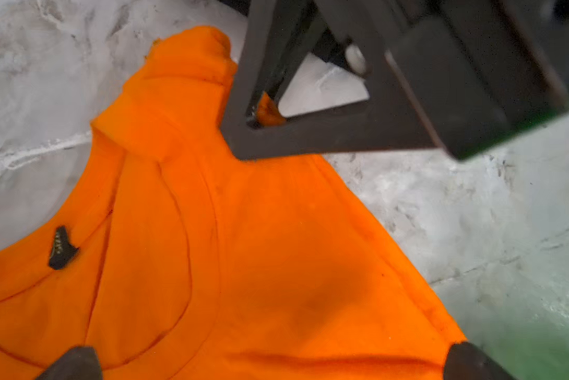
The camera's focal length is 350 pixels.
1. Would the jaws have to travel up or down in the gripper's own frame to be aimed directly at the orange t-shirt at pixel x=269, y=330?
Down
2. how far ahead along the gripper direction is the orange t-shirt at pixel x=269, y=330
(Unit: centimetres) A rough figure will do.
About 5 centimetres
